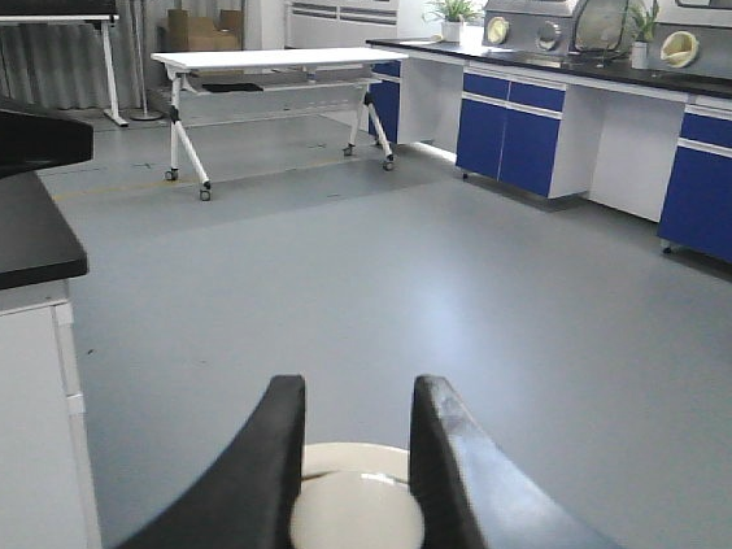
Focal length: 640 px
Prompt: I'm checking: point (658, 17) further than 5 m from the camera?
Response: no

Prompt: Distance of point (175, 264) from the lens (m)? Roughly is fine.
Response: 2.7 m

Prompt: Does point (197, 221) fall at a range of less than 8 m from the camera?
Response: yes

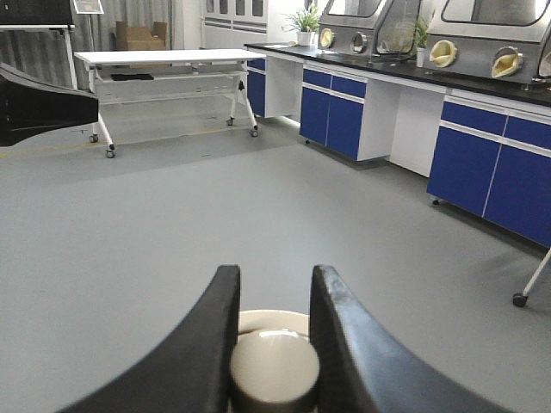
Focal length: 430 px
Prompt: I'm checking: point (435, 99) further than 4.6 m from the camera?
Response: no

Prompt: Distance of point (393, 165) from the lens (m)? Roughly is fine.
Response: 3.3 m

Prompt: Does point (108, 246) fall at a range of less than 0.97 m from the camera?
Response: no

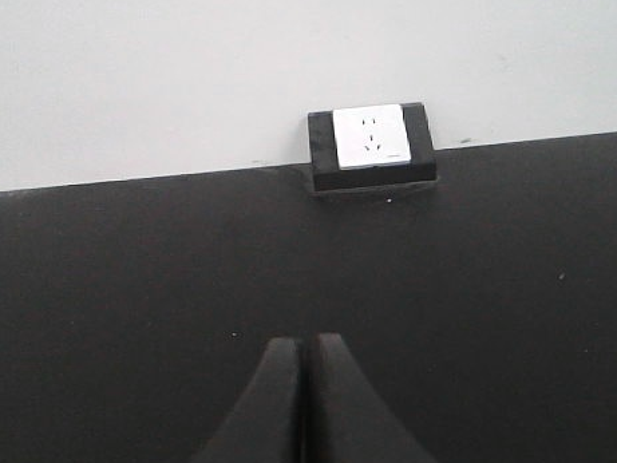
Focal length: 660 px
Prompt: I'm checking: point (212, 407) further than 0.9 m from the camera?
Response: no

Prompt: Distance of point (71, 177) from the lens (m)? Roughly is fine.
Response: 0.8 m

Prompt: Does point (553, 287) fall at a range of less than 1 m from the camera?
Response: yes

